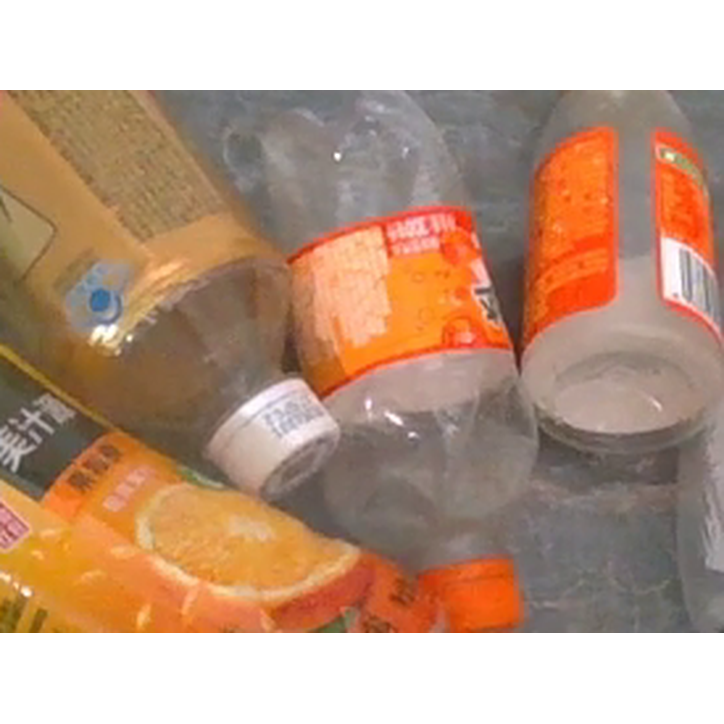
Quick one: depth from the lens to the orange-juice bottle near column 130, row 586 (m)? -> about 0.214 m
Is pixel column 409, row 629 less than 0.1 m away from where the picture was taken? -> nope
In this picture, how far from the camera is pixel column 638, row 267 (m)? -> about 0.278 m
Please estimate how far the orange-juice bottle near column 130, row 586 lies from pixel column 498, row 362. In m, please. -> about 0.111 m
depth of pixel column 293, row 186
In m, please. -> about 0.292 m
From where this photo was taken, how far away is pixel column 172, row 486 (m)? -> about 0.230 m
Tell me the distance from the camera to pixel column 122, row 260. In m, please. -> about 0.251 m
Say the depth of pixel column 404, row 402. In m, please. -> about 0.264 m
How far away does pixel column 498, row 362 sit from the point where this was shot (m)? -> about 0.271 m
